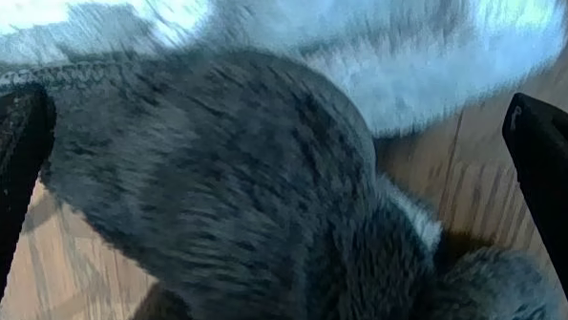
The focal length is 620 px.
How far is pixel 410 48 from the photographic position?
4.13 inches

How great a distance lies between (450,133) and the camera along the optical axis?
0.154 meters

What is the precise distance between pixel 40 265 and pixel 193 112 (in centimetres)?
10.8

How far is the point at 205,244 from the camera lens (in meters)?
0.094

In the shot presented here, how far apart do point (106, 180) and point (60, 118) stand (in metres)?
0.013

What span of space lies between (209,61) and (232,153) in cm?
1.5

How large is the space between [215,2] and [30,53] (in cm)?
3.2

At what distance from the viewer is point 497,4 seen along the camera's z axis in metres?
0.132

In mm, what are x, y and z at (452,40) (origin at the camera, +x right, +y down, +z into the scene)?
(31, -22, 120)

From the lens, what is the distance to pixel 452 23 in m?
0.127

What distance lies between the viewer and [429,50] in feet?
0.359

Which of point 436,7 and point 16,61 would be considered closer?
point 16,61

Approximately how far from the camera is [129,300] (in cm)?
18.6

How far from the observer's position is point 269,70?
0.319 ft

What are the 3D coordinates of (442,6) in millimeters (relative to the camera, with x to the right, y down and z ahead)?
(31, -31, 128)

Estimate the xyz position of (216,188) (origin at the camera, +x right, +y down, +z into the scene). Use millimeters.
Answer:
(-11, 4, 94)

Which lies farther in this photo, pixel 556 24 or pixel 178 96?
pixel 556 24

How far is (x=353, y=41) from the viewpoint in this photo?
100 mm

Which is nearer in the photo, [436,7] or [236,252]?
[236,252]

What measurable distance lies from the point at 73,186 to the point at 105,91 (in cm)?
1.7
